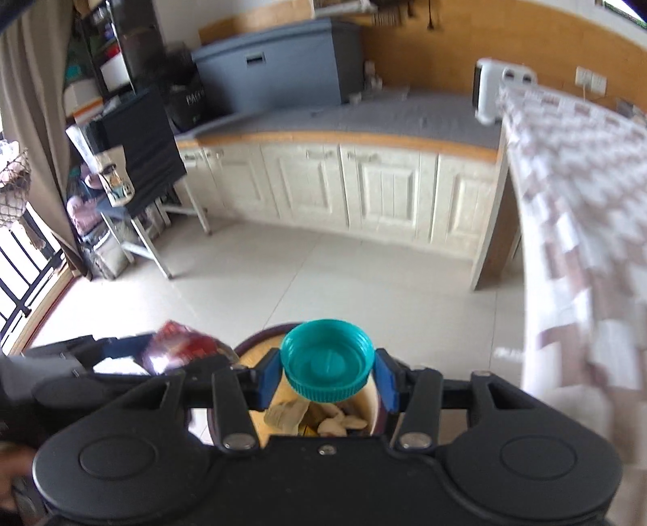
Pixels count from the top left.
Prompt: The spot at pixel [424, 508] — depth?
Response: About 3.8 cm.

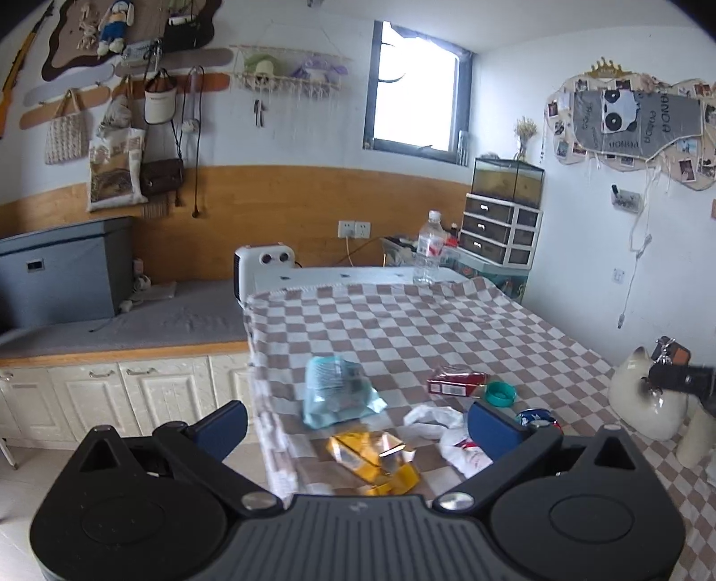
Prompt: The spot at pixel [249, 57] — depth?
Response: About 109.6 cm.

